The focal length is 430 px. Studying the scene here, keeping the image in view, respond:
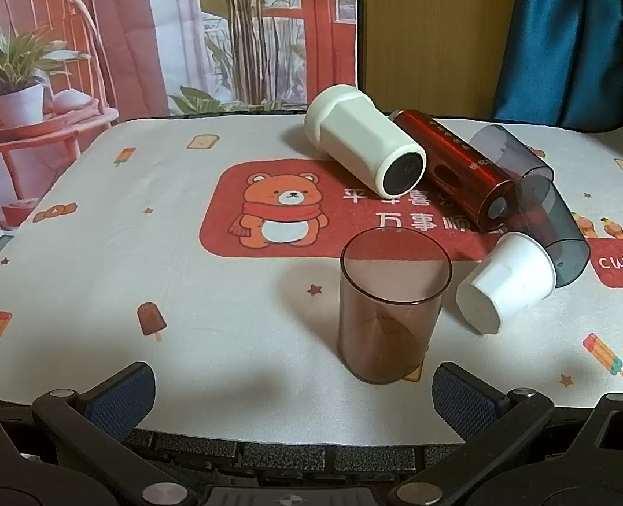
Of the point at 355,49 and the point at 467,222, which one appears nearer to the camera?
the point at 467,222

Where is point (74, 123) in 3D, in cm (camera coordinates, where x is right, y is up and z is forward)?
(-48.7, 27.2, 77.4)

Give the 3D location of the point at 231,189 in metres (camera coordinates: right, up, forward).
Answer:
(-0.090, 0.073, 0.484)

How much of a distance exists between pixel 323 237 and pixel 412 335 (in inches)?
7.09

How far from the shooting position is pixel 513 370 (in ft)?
0.980

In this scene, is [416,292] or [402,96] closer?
[416,292]

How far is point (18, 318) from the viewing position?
1.099 feet

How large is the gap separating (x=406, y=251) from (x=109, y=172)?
17.00 inches

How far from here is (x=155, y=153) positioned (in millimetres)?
559

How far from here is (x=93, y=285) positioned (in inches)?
14.53

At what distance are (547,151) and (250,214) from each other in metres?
0.437

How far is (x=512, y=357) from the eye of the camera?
1.007ft

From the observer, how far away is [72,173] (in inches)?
21.20

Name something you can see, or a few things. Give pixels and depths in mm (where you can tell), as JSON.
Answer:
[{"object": "tall white cup", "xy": [366, 147], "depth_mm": 434}, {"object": "white printed mat", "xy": [126, 243], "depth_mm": 416}, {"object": "red cup", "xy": [459, 176], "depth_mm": 422}, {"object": "brown see-through cup", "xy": [389, 306]}, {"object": "dark grey see-through cup", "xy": [554, 231]}, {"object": "small white cup", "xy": [508, 283], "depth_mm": 299}]

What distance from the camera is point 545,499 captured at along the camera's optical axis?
0.171 feet

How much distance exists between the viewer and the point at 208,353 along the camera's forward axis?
31.8 centimetres

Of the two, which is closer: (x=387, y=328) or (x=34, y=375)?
(x=387, y=328)

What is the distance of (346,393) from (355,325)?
5.8 cm
